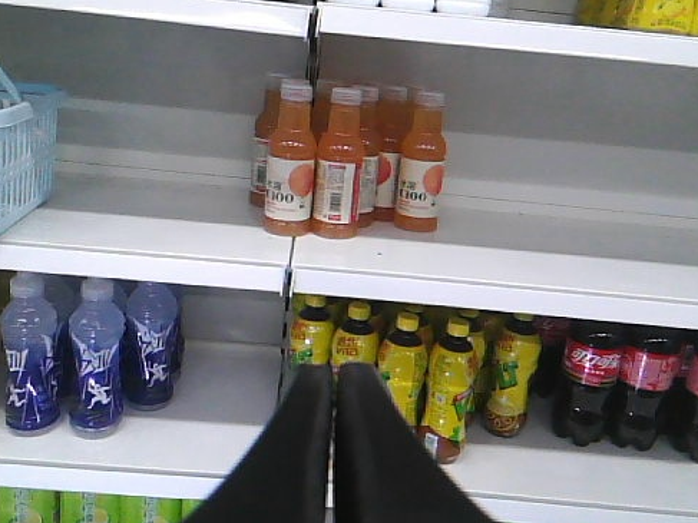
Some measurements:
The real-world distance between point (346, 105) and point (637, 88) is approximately 50.5 centimeters.
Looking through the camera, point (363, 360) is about 97.8 centimeters away.
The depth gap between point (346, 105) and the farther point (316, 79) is 18.9 centimeters.
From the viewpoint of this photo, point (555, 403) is 109.9 centimeters away.
